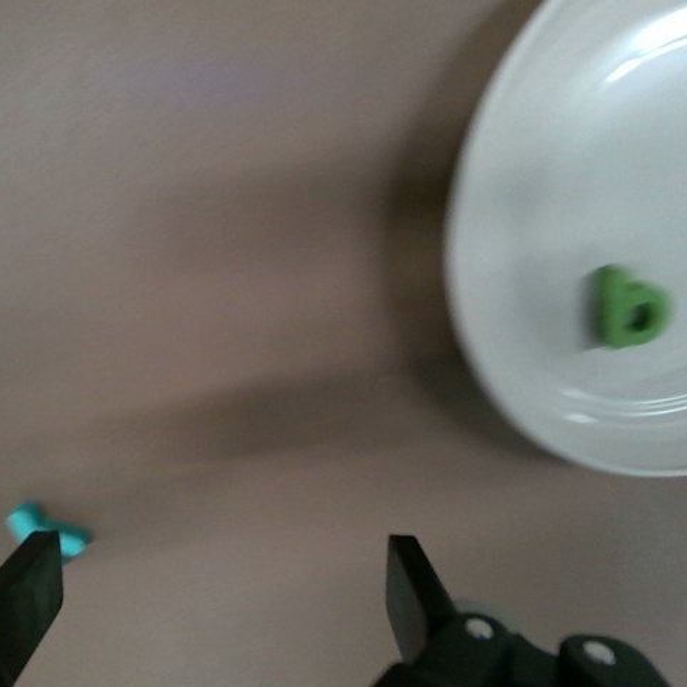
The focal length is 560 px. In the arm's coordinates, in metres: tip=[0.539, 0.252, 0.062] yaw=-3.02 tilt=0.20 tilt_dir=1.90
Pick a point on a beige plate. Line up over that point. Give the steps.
Beige plate: at (563, 173)
Going straight down, the gripper lands at: (230, 439)
Offset right in the image ≈ 0.121 m
Offset up in the image ≈ 0.104 m
Image right, in the arm's axes = (cos(yaw), sin(yaw)) = (cos(-3.02), sin(-3.02)) = (-0.993, -0.121)
Image up, in the arm's axes = (-sin(yaw), cos(yaw)) = (0.121, -0.993)
Move = offset right × image right + offset up × image up = 0.121 × (-0.993, -0.121) + 0.104 × (0.121, -0.993) = (-0.108, -0.118) m
New position = tip + move = (0.539, 0.252) + (-0.108, -0.118) = (0.431, 0.134) m
Length of the move = √((-0.108)² + (-0.118)²) = 0.160 m
Already lined up (within 0.02 m)? 0.160 ≥ 0.02, so no
